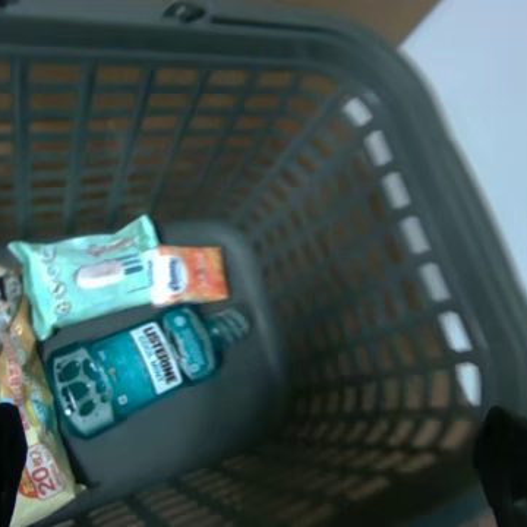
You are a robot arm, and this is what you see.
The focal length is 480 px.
Suppose the image is cut in two down the middle and only the right piece is saved. Is the mint-green wipes packet at x=92, y=274 in the saved piece?
[A] yes
[B] no
Answer: B
If you slide a sheet of paper down over the printed photo from its top edge, which of the teal mouthwash bottle at x=142, y=365 or the mint-green wipes packet at x=92, y=274 gets hidden first?
[A] the mint-green wipes packet
[B] the teal mouthwash bottle
Answer: A
Reading the photo row by row from the top, which of the teal mouthwash bottle at x=142, y=365 or the mint-green wipes packet at x=92, y=274 would you reach first?
[A] the mint-green wipes packet
[B] the teal mouthwash bottle
Answer: A
